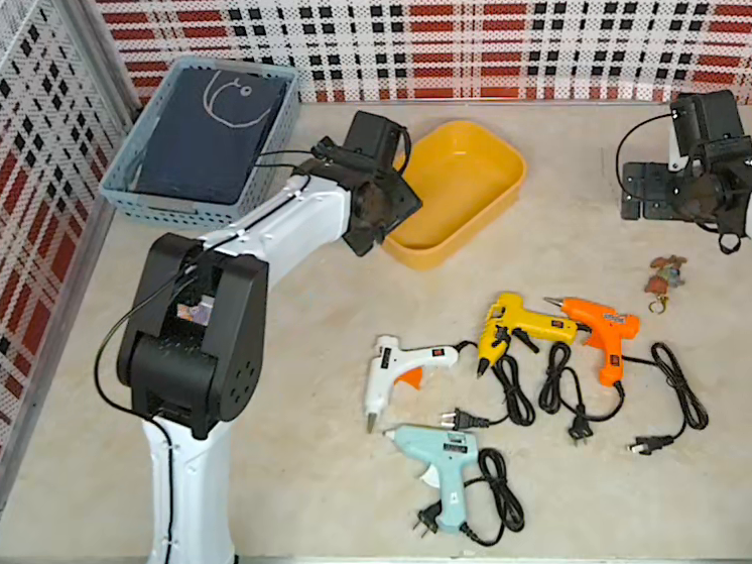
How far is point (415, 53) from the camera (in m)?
1.23
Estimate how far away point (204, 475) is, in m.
0.58
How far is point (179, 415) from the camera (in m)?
0.58
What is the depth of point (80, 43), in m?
1.12
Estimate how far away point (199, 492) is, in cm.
59.0
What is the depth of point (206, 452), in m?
0.57
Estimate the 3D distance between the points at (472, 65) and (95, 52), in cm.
59.3
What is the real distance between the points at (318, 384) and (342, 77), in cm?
54.6
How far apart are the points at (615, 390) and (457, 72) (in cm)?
59.8
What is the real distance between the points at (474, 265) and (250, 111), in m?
0.41
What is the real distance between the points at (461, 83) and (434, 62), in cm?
6.4
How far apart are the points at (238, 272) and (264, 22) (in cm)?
70.5
